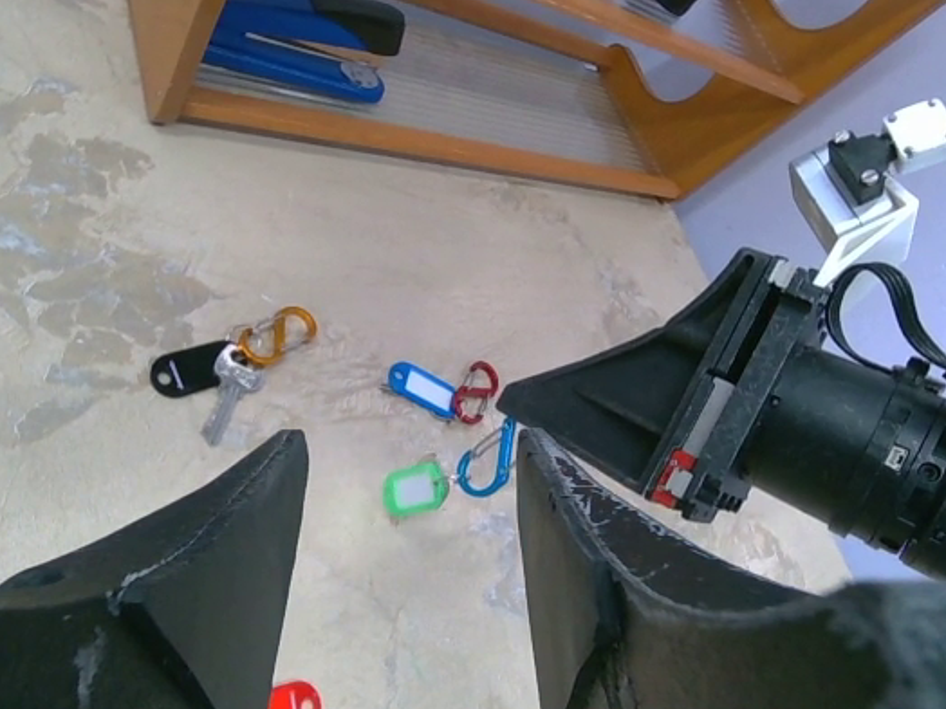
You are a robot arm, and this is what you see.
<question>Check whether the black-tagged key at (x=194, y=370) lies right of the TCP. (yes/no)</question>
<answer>no</answer>
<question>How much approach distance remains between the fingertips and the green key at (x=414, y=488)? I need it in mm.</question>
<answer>109 mm</answer>
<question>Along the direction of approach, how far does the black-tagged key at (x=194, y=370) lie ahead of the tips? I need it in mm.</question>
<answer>132 mm</answer>
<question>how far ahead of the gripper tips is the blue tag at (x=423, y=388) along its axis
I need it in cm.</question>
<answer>16.9 cm</answer>
